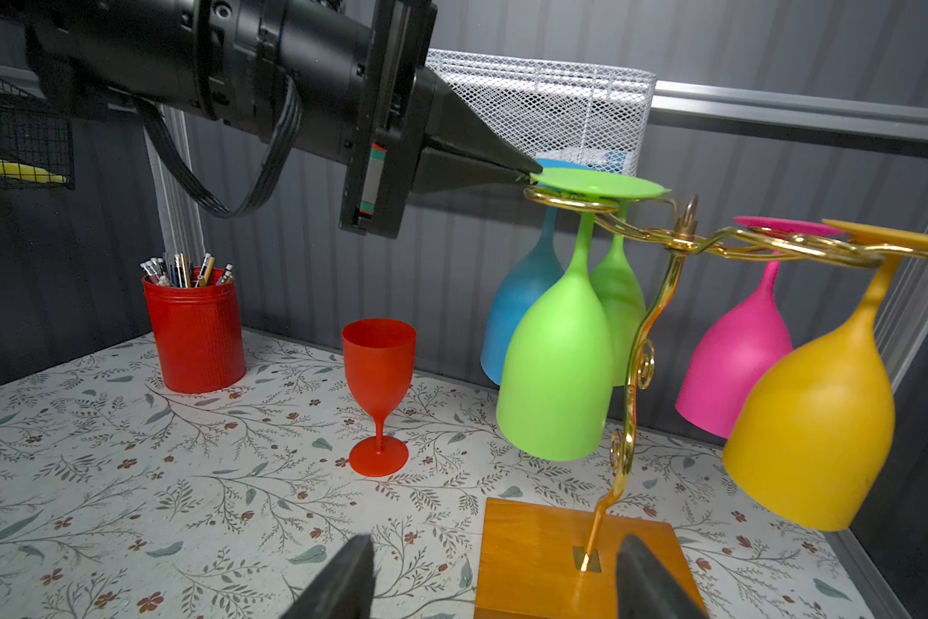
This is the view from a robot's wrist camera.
how long the red pencil cup at pixel (x=193, y=316) is?
Answer: Approximately 5.9 in.
How far back from the lens is the tabletop covering at pixel (x=158, y=512)?
Answer: Approximately 15.6 in.
What depth would a depth sensor at the camera report for the red plastic goblet at pixel (x=373, y=371)?
Answer: Approximately 16.4 in.
